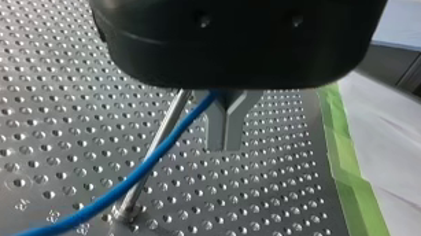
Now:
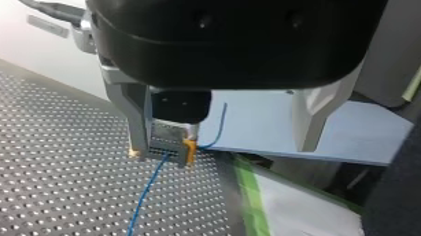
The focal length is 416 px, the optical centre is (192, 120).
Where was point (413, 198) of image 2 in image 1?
out of view
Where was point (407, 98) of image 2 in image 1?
out of view
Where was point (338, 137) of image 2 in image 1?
out of view
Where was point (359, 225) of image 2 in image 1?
out of view
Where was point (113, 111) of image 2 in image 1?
out of view
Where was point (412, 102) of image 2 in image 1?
out of view
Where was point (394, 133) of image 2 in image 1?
out of view
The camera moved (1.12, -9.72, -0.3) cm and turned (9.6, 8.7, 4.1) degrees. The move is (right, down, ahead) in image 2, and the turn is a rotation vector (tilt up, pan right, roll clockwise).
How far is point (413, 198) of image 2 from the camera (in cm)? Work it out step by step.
In image 1: out of view, so can't triangulate
Depth by eye ≈ 78.2 cm
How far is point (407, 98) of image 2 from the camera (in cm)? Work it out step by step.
In image 1: out of view, so can't triangulate
Depth by eye ≈ 122.3 cm
